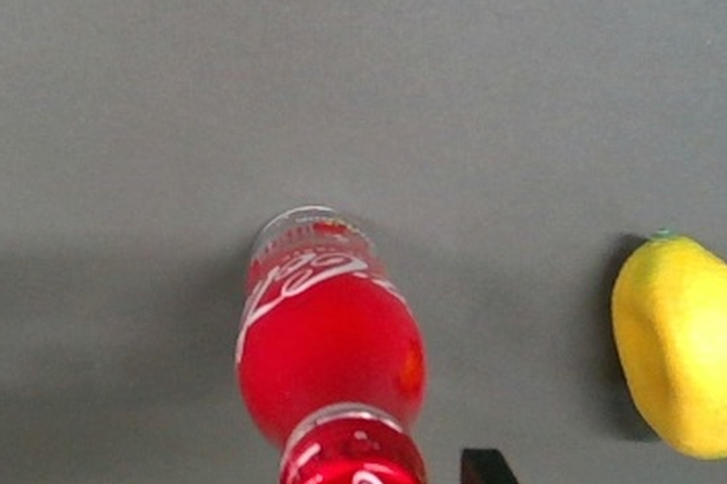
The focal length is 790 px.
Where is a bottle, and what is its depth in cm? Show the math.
Position in the image: (329, 346)
Endpoints: (244, 399), (424, 392)
Size in pixels = √((424 - 244)² + (399 - 392)²) = 180 px
Real size ≈ 4.3 cm
Distance = focal length × real size / size in pixels = 790 × 4.3 / 180 = 18.9 cm
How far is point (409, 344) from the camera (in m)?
0.19
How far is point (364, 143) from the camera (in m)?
0.32
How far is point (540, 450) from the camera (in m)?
0.34
